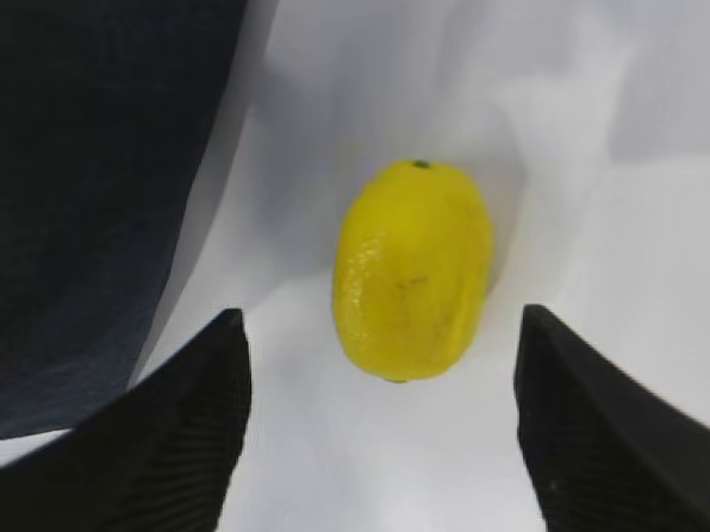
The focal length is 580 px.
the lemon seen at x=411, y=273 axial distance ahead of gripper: 5 cm
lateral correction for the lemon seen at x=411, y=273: 1 cm to the right
